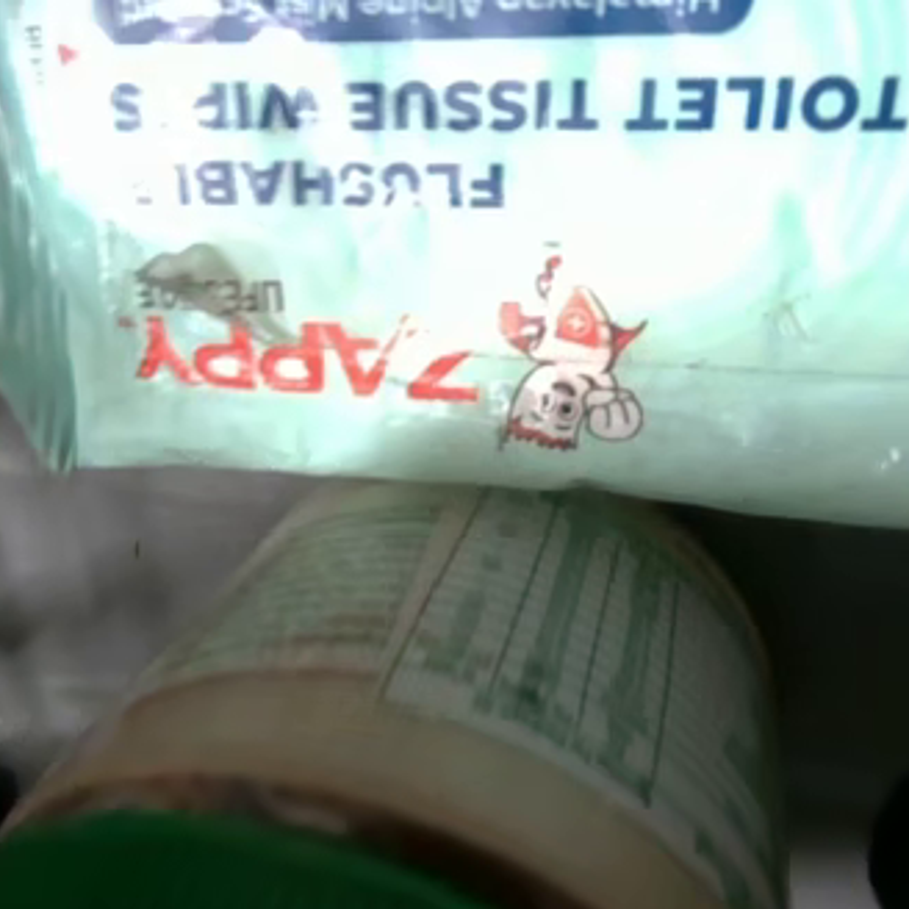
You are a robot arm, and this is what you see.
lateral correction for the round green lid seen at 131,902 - left
